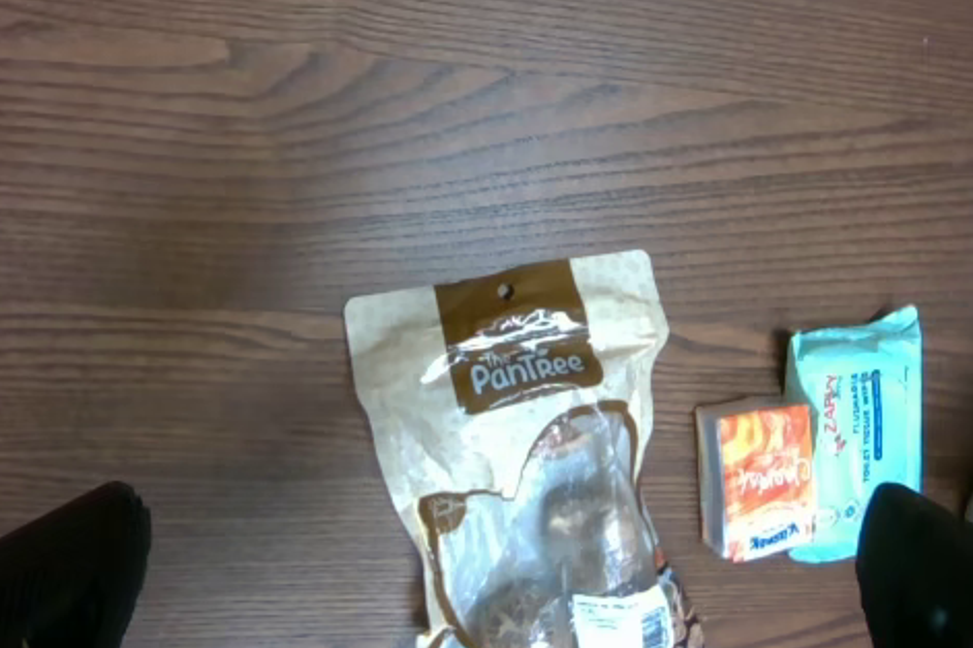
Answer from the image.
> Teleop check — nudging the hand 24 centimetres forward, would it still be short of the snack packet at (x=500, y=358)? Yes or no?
no
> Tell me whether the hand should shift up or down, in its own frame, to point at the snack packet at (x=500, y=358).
down
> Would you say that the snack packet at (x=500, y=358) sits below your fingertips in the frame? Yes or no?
no
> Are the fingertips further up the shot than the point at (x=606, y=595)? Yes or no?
yes
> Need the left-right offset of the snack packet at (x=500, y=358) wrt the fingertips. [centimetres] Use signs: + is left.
-0.5
